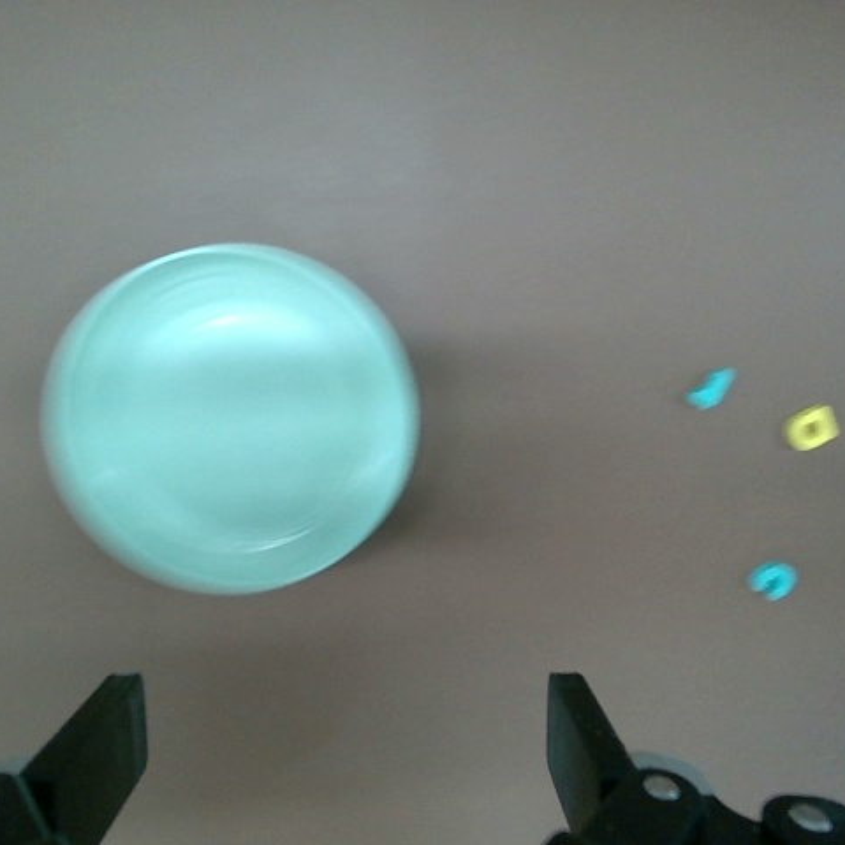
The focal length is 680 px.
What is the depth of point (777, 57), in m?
0.39
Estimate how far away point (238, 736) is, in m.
0.45
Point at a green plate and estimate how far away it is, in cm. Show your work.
Position in the image: (231, 396)
Endpoints: (53, 478), (405, 360)
Size in the image = √((405 − 53)² + (478 − 360)²) = 371 px
Real size ≈ 22.1 cm
Distance from the camera = focal length × real size ÷ size in the image = 680 × 22.1 ÷ 371 = 40.5 cm
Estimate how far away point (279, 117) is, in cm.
37.2
